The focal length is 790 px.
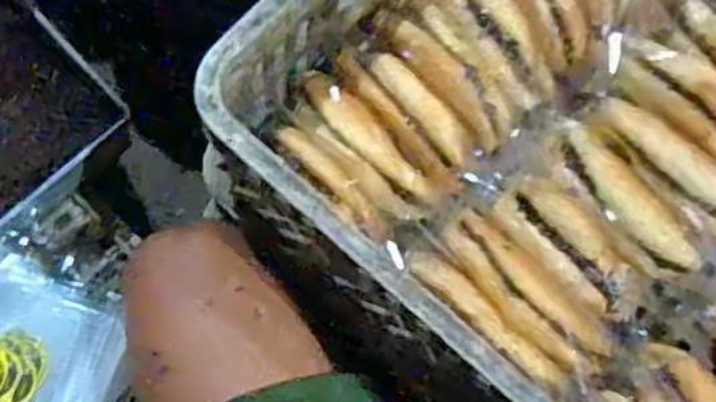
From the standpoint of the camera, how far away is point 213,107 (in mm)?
510

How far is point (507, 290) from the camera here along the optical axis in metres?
0.561

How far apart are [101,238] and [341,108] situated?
0.228 meters

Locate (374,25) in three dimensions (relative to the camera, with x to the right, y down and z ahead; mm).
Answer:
(9, -142, 668)

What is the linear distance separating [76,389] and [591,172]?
0.412 meters

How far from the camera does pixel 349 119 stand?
594mm

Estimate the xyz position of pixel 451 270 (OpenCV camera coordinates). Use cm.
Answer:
(6.1, 4.9, 56.2)

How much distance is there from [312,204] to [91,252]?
0.232 metres

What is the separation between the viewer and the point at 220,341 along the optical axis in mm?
523

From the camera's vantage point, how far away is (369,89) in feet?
2.044

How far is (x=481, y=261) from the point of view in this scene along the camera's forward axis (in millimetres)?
565

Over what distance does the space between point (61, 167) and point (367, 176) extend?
0.242m

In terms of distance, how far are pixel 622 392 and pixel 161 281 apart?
341 millimetres

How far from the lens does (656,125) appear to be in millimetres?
649

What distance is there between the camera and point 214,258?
0.535m

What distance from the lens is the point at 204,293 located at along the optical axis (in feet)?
1.732

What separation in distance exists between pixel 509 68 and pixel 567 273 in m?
0.166

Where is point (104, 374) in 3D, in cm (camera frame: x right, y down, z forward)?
(-19.3, 13.2, 56.7)
